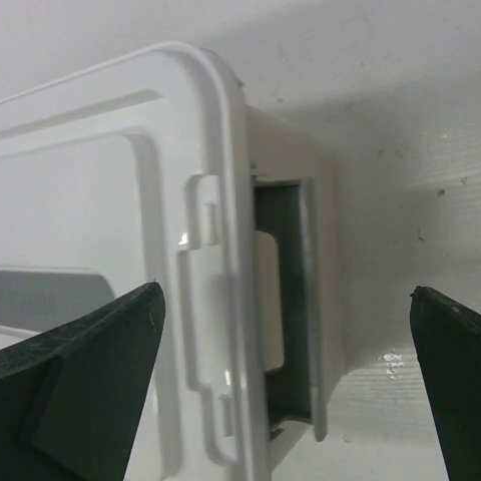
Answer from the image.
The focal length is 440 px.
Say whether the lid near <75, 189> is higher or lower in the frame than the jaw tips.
Higher
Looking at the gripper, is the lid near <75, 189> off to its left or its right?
Left
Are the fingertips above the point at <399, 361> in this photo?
Yes
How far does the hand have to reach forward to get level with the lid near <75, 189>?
0.062 metres
